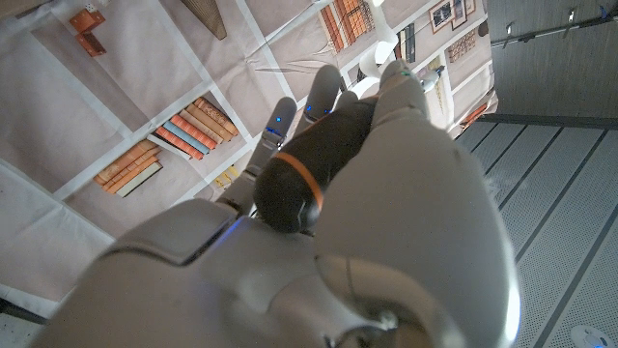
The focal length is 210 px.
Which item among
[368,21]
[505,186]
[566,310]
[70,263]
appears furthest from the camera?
[505,186]

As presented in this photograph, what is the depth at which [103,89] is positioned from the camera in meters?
0.405

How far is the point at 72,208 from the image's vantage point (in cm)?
43.6

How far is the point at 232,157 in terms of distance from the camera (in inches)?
21.66

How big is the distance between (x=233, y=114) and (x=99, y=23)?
0.835ft

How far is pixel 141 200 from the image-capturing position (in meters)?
0.489

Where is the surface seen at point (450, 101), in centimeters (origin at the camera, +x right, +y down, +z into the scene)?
(54.7, -29.7, 85.5)

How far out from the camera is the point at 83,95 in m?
0.395

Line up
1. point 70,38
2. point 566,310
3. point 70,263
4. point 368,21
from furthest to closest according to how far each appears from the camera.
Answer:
point 566,310 > point 368,21 > point 70,263 > point 70,38

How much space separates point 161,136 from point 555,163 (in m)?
2.054

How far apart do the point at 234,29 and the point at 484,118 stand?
2.232m

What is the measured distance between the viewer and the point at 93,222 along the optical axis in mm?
459

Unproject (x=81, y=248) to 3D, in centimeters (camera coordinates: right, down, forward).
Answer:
(-50.1, 13.4, 46.4)

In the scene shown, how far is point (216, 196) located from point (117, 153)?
0.213m

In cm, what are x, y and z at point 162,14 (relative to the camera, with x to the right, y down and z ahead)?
(-28.9, -29.6, 41.3)

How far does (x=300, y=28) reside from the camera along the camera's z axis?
53.4 centimetres

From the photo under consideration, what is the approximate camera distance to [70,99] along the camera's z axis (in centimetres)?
38.9

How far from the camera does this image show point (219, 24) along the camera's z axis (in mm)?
457

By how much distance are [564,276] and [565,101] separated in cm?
122.8

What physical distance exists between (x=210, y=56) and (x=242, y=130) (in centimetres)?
16.0

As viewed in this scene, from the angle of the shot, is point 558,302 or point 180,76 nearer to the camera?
point 180,76

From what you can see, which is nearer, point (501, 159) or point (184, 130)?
point (184, 130)

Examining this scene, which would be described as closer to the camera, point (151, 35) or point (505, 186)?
point (151, 35)
